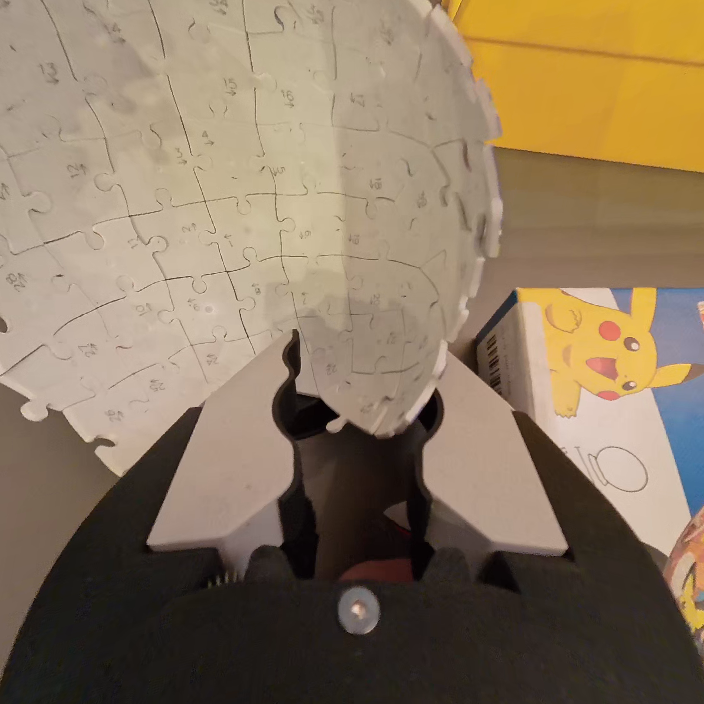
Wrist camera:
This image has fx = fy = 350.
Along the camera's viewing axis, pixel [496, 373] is 0.131 meters out.
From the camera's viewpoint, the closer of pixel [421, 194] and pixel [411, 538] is pixel [421, 194].
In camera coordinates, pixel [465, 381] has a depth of 0.102 meters.
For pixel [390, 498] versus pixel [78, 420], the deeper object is pixel [390, 498].
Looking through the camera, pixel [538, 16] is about 0.129 meters away.
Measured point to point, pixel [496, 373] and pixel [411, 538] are 0.071 meters apart.
